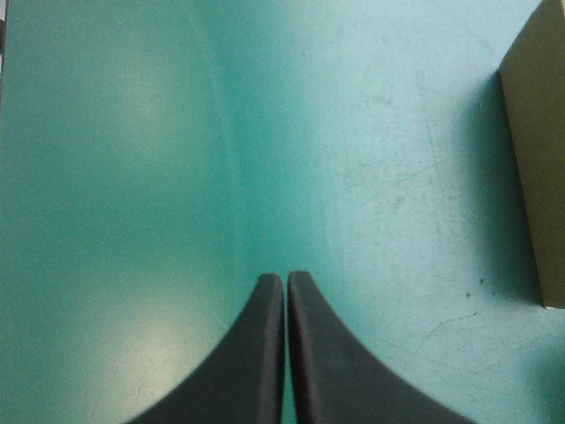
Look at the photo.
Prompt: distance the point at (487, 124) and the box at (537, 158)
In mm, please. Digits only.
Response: 49

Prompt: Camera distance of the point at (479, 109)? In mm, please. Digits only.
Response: 326

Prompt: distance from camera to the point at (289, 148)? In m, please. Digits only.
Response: 0.336

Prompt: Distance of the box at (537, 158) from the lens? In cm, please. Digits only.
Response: 28.4

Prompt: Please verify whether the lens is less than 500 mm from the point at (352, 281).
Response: yes

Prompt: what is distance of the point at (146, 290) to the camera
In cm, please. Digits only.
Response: 32.5

